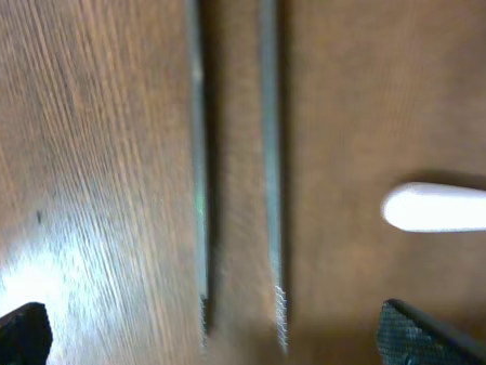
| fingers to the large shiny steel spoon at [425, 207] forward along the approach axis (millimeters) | 64 |
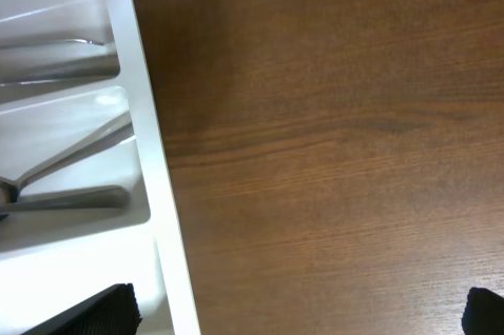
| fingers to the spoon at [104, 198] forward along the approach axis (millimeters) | 182 |
